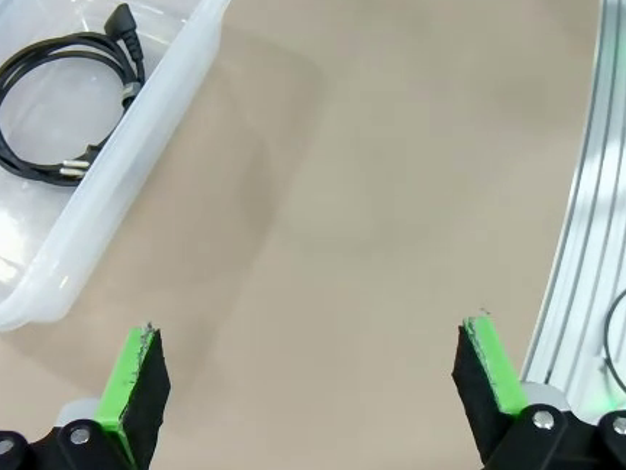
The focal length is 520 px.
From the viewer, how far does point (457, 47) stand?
491 mm

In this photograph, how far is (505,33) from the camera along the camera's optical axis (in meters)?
0.506

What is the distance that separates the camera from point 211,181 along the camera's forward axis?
0.420 metres

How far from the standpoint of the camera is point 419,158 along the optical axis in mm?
446

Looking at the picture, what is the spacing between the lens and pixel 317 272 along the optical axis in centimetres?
40.6

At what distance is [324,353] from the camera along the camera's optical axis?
0.387 meters

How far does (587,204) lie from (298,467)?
1.628ft

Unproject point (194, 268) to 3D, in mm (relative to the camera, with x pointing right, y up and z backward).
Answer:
(-91, -26, -397)

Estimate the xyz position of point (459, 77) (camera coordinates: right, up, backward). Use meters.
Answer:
(0.142, 0.152, -0.479)

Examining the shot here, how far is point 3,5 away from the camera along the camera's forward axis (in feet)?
1.219

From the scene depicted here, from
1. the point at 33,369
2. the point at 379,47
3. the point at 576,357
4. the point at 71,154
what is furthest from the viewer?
the point at 576,357

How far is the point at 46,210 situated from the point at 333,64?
0.935 feet

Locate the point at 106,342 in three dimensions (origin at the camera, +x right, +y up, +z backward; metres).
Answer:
(-0.156, -0.082, -0.371)

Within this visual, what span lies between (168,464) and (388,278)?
0.221 m

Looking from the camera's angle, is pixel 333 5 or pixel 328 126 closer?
pixel 328 126

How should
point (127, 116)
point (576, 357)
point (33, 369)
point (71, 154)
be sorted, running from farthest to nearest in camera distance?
point (576, 357), point (71, 154), point (33, 369), point (127, 116)

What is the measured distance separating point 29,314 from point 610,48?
2.807ft

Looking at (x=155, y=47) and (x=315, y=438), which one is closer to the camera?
(x=315, y=438)

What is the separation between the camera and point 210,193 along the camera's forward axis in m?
0.417

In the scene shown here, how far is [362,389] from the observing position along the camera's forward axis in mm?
381

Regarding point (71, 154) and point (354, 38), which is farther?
point (354, 38)

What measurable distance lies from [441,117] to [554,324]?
0.289 meters

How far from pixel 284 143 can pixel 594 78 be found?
0.538m
